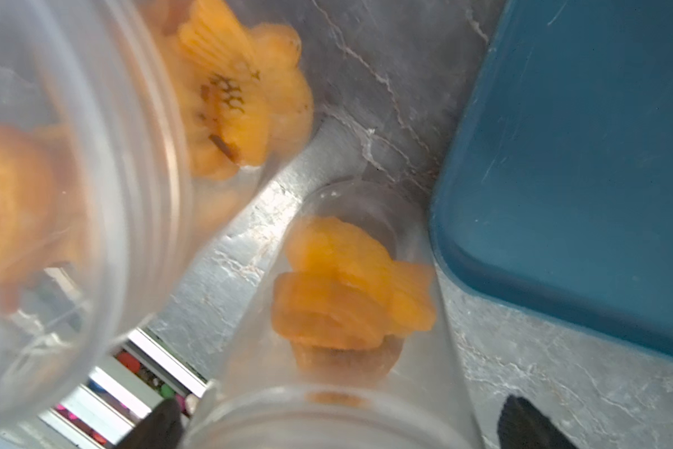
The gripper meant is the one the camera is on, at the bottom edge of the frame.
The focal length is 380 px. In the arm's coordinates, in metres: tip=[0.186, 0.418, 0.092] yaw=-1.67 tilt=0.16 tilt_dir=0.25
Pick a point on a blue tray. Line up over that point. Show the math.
Blue tray: at (672, 115)
Going straight down, the gripper lands at: (352, 268)
Error right in the picture ≈ 0.118 m
Error up in the picture ≈ 0.066 m
Picture right, in the arm's axes = (cos(yaw), sin(yaw)) = (cos(-1.67), sin(-1.67)) = (-0.099, -0.995)
Picture up, in the arm's axes = (-sin(yaw), cos(yaw)) = (0.995, -0.099)
Move = error right × picture right + error up × picture up = 0.118 × (-0.099, -0.995) + 0.066 × (0.995, -0.099) = (0.054, -0.124) m
New position = tip + move = (0.186, 0.418) + (0.054, -0.124) = (0.240, 0.294) m
Length of the move = √(0.054² + (-0.124)²) = 0.135 m
Lined up already (within 0.02 m)? 0.135 ≥ 0.02, so no
